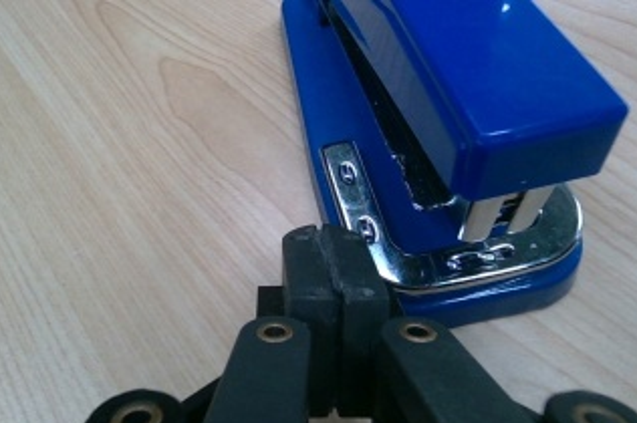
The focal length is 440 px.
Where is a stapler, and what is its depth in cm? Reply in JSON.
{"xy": [462, 113], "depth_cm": 7.8}
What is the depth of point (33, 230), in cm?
13.6
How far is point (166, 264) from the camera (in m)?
0.123
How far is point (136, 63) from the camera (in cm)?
17.2
